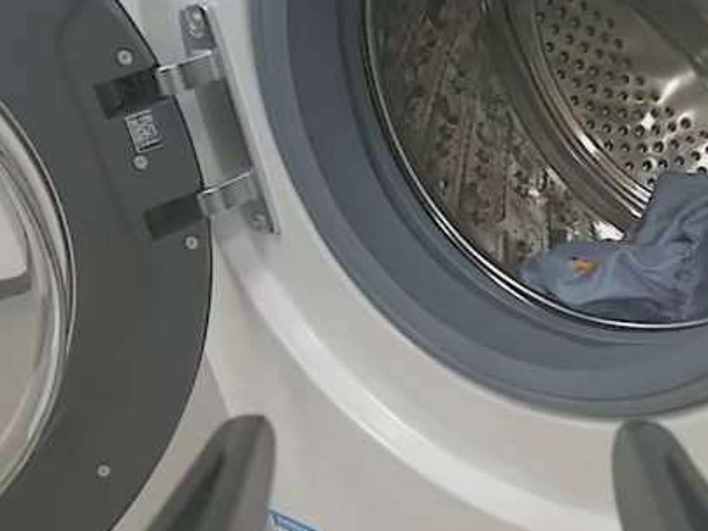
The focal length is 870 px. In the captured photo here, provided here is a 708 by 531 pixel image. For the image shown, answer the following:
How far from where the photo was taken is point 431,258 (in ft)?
1.71

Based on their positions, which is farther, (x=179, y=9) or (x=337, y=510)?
(x=337, y=510)

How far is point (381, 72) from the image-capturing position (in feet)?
1.72

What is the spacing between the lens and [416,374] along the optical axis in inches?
20.26

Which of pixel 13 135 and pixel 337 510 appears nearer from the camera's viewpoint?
pixel 13 135

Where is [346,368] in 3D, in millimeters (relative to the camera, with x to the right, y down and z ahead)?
(-5, 68, 553)

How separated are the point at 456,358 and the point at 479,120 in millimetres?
257

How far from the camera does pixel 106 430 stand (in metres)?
0.50

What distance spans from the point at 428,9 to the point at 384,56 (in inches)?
5.54

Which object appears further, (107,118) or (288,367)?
(288,367)

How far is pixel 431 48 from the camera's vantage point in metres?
0.66

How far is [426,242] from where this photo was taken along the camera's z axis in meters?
0.53

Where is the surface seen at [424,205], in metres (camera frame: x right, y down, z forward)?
(0.046, -0.037, 0.543)

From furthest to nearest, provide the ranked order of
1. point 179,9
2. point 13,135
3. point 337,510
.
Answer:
point 337,510 > point 179,9 > point 13,135

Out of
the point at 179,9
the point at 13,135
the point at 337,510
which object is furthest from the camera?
the point at 337,510

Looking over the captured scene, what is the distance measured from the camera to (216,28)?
48.8 centimetres

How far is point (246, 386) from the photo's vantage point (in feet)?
2.04

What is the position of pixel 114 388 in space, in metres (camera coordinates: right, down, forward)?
(-0.137, 0.071, 0.500)

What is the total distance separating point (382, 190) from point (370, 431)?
0.503 ft

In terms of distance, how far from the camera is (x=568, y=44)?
668 mm

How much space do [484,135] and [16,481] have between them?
16.37 inches

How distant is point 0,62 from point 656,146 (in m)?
0.46

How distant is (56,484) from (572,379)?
0.29 meters
